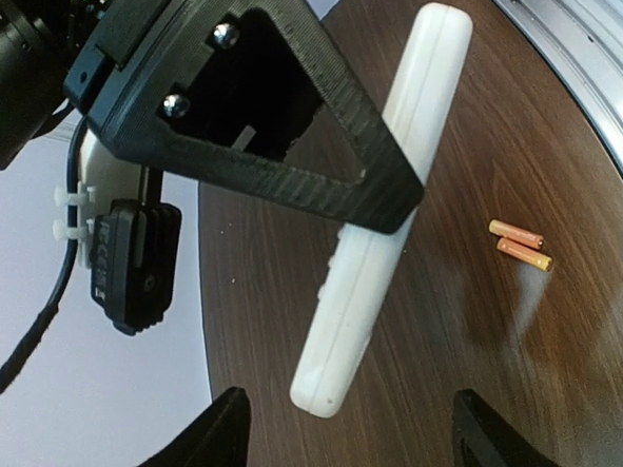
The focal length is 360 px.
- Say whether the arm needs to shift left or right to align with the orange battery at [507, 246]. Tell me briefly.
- Right, that's it.
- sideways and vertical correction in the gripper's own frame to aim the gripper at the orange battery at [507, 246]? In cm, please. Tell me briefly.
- Go 11.8 centimetres to the right and 3.0 centimetres down.
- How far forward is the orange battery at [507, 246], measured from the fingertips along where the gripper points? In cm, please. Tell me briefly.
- Roughly 15.7 centimetres.
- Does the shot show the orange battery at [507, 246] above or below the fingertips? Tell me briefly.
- In the shot, the orange battery at [507, 246] is above the fingertips.
